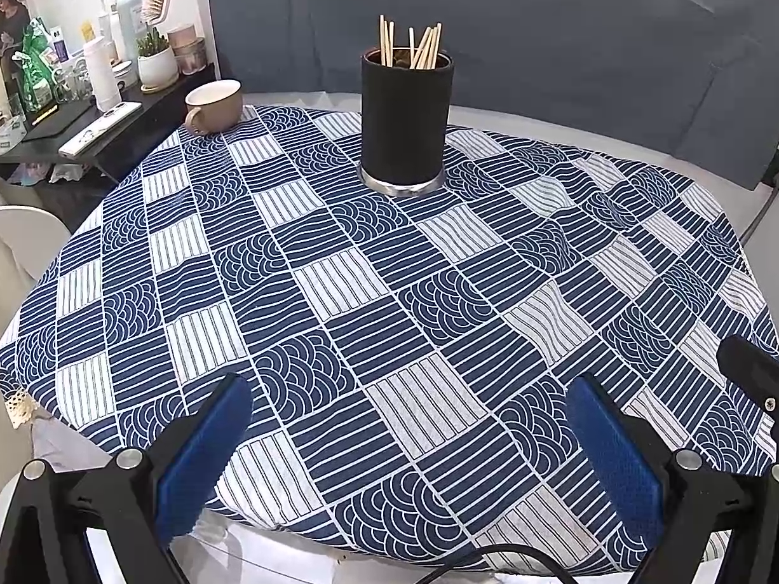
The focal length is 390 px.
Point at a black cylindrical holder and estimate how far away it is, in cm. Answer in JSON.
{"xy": [406, 119], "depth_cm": 41.3}
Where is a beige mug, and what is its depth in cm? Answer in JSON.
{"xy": [212, 107], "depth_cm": 53.4}
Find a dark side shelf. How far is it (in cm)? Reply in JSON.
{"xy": [142, 118], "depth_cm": 51.9}
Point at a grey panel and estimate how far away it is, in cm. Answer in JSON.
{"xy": [509, 19], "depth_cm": 51.8}
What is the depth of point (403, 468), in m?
0.267
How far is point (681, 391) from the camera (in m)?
0.308
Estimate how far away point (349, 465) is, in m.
0.265
